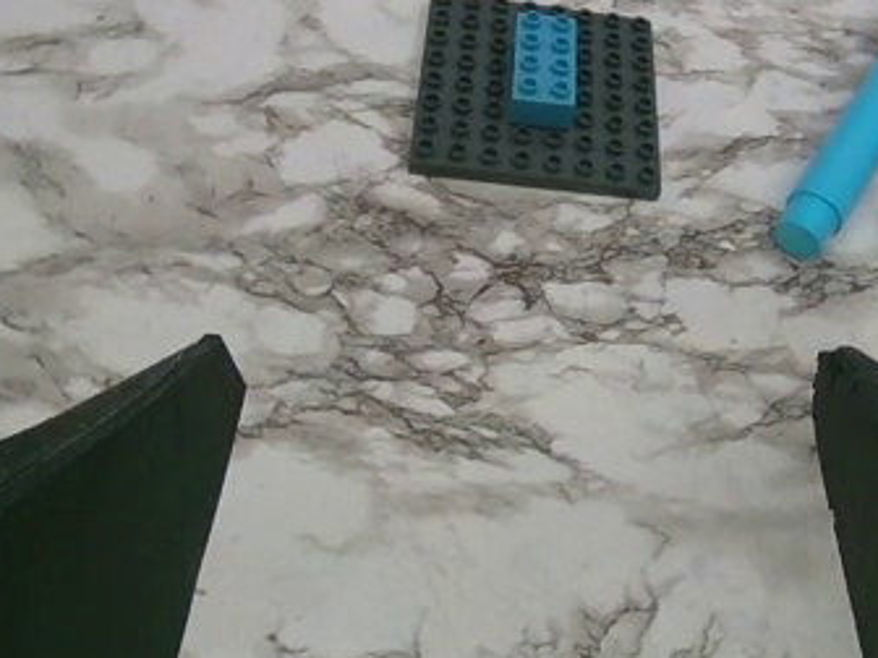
<question>How much distance separates the camera from the blue brick, in centimeters? Number only.</question>
<answer>54</answer>
<question>How much more forward travel do the fingers need to be level with the dark studded baseplate at pixel <466, 137>, in centimeters? Number only.</question>
<answer>29</answer>
<question>Which side of the fingers is the dark studded baseplate at pixel <466, 137> on, and how far over, in centimeters? Number only. Use signs: + is right.</question>
<answer>-4</answer>
